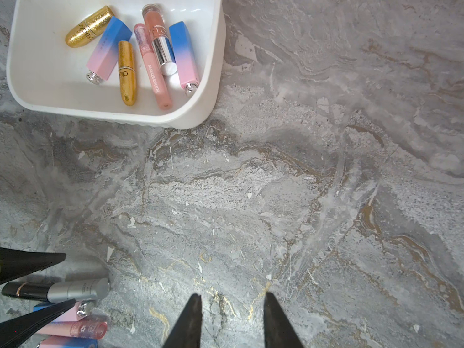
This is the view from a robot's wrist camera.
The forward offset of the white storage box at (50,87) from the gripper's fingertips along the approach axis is 23 cm.
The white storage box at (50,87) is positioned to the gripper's left.
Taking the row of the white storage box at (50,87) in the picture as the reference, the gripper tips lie below it.
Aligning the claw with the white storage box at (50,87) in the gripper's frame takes 24 cm left and 7 cm up.
